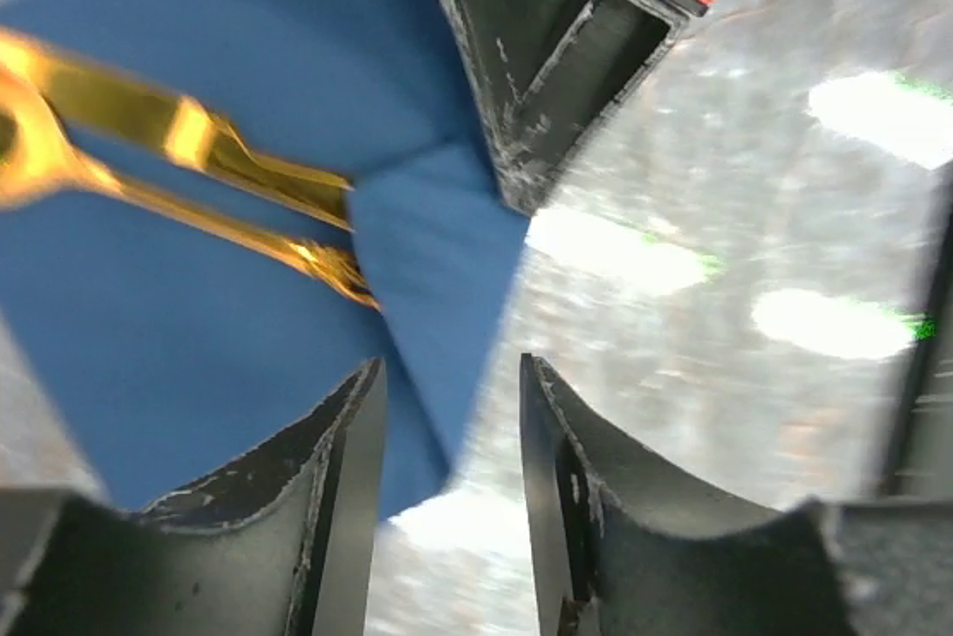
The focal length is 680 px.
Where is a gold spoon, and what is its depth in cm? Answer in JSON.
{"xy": [84, 91], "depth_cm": 19.9}
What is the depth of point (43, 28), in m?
0.20
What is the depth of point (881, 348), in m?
0.28
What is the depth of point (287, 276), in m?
0.22
